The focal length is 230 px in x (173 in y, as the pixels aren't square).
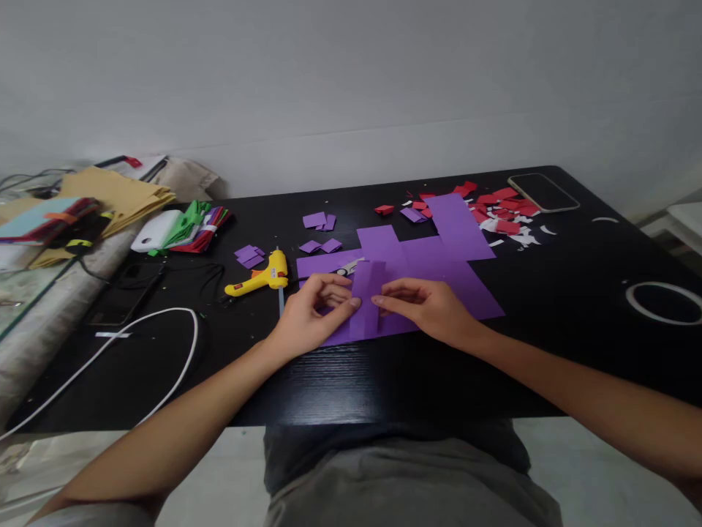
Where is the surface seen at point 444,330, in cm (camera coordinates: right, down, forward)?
(10.3, 9.7, 25.9)

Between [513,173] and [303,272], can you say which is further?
[513,173]

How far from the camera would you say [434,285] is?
0.938 feet

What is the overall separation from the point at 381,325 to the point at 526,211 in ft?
1.36

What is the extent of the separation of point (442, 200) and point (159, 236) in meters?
0.61

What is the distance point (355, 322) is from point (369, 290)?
2.25 inches

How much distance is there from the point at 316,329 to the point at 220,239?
411 millimetres

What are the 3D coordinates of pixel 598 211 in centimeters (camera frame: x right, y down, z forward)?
(46.4, -12.9, 44.6)

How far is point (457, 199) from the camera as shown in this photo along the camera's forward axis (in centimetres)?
48.5

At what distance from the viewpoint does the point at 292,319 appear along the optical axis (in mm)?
266

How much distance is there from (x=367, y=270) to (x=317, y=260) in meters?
0.18

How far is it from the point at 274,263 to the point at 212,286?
142mm

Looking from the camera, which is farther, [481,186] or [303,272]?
[481,186]

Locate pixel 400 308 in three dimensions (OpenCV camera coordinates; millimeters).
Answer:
(59, 71, 278)

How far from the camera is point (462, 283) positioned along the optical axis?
0.38m

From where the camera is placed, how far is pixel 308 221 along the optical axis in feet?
1.63

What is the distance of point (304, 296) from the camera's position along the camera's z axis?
0.27 m

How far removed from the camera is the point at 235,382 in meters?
0.26

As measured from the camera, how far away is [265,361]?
0.26 m

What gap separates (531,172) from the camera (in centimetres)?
52.4
